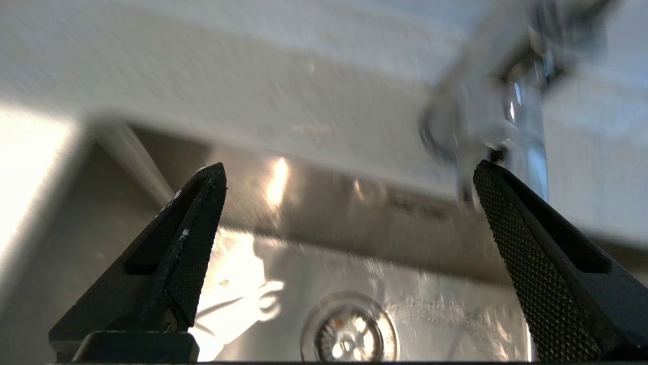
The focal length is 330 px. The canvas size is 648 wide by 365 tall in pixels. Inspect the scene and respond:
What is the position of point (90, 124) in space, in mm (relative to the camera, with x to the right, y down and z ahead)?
(-176, -44, 248)

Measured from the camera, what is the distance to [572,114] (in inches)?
12.50

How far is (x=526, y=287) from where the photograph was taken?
88 mm

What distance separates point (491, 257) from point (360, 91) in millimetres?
273

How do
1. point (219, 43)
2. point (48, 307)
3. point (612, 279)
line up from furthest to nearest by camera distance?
1. point (219, 43)
2. point (48, 307)
3. point (612, 279)

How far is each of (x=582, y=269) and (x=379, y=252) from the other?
367mm

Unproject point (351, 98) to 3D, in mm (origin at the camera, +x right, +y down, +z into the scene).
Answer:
(24, -73, 293)

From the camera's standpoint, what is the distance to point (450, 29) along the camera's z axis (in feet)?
0.827

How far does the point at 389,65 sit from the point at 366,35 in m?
0.034

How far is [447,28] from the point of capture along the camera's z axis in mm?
251

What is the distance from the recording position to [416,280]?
469 millimetres

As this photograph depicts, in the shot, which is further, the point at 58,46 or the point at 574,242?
the point at 58,46

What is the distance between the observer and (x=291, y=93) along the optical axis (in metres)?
0.288

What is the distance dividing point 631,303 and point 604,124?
33.0cm

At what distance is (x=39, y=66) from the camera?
25.5 cm

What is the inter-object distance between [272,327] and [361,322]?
118 millimetres

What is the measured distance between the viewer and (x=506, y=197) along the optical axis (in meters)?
0.098

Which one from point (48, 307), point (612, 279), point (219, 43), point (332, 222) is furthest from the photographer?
point (332, 222)

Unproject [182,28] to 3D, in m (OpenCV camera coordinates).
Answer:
(-0.123, -0.134, 0.289)

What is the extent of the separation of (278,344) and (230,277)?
10.2 cm

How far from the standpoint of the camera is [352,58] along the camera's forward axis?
28.4 centimetres

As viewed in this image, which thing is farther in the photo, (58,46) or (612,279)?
(58,46)

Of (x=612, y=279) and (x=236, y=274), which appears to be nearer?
(x=612, y=279)
